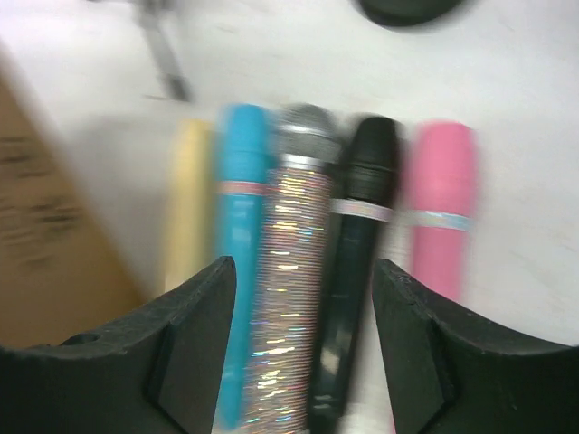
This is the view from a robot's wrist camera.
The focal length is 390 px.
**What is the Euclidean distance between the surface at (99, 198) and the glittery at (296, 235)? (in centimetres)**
21.5 centimetres.

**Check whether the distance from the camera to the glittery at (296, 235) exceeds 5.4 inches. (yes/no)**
Yes.

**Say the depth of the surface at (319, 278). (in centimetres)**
26.7 centimetres.

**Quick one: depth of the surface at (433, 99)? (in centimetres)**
29.6 centimetres.

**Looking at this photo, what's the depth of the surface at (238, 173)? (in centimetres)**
28.7 centimetres.

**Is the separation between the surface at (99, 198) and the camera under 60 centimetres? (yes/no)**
Yes.

